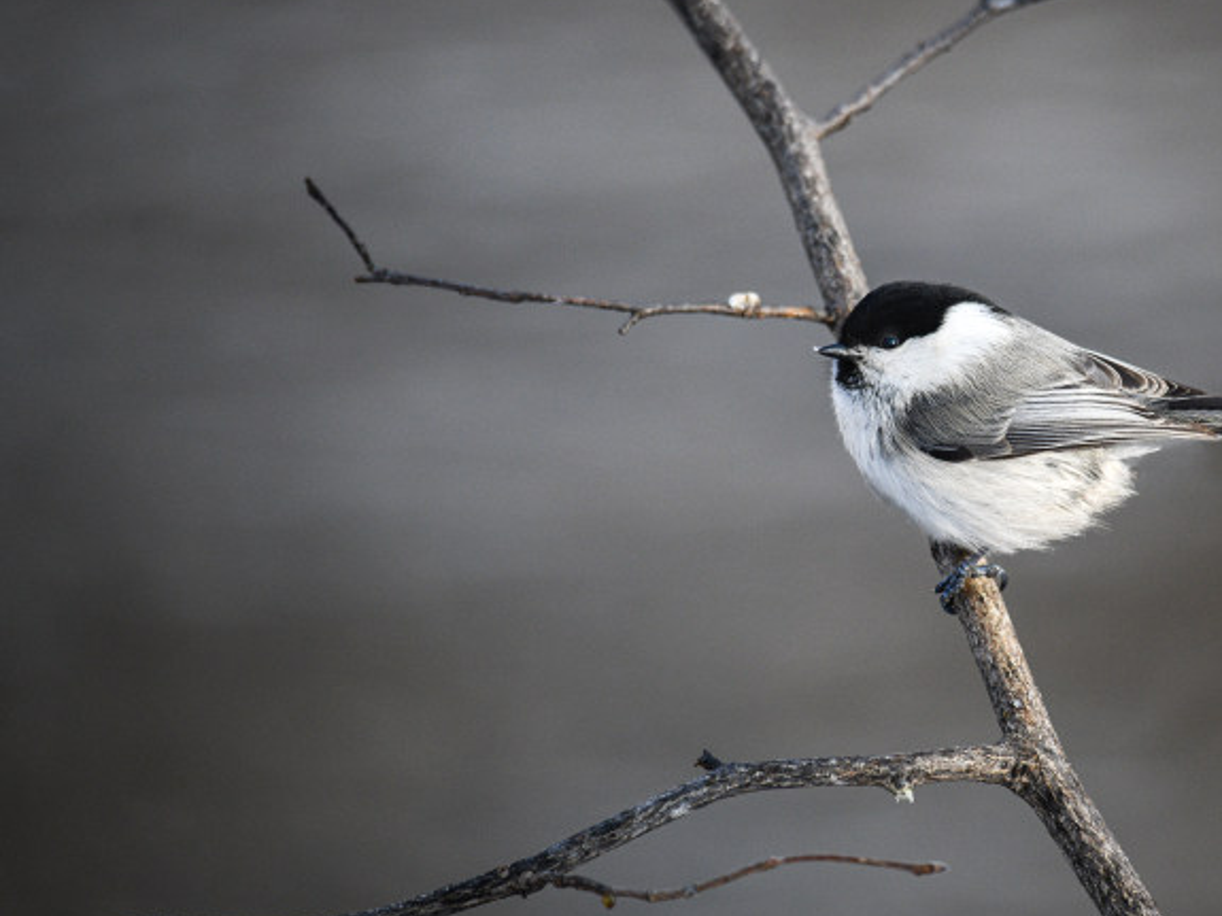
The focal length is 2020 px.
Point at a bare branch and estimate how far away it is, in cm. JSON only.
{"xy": [540, 298], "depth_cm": 38.2}
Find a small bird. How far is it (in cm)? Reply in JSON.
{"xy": [1008, 419], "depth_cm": 45.6}
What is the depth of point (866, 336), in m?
0.439
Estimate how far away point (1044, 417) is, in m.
0.458
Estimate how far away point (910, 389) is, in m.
0.452
